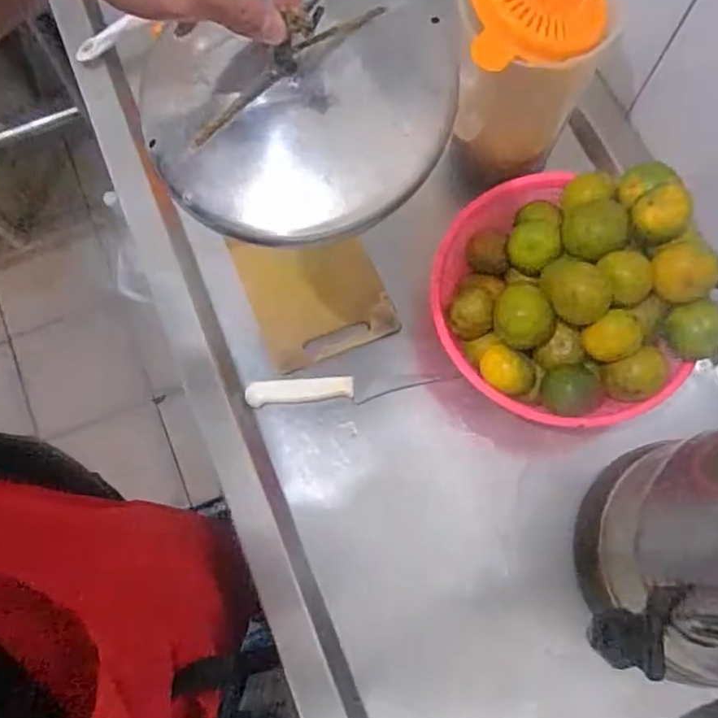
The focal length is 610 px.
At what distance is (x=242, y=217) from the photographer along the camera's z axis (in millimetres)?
395

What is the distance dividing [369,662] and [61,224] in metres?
1.479

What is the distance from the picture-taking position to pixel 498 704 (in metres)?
0.582

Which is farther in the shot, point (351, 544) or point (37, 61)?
point (37, 61)

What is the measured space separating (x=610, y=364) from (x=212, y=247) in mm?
461

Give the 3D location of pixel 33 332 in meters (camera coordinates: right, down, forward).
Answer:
(-0.855, -0.070, 1.586)

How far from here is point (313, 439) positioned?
2.134 ft

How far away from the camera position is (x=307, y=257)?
0.700 meters

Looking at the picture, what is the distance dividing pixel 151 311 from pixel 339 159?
1349 millimetres

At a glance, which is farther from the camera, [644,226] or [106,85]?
[106,85]

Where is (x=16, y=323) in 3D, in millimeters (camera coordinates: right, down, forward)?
(-898, -93, 1583)

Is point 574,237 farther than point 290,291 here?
No

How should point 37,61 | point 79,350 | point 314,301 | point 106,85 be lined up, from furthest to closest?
1. point 79,350
2. point 37,61
3. point 106,85
4. point 314,301

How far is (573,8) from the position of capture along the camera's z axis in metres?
0.546

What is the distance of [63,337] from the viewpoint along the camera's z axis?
1.600 metres

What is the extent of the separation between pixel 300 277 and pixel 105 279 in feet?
3.642

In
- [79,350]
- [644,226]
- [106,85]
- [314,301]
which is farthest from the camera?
[79,350]

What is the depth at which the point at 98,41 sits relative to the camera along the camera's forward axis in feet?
2.529

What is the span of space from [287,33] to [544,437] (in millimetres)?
472

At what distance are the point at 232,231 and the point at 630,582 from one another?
0.406 metres

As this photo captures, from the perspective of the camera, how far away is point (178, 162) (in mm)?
397

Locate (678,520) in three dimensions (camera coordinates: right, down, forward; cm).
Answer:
(24.8, 12.6, 46.9)

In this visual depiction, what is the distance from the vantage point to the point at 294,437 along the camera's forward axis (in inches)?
25.53
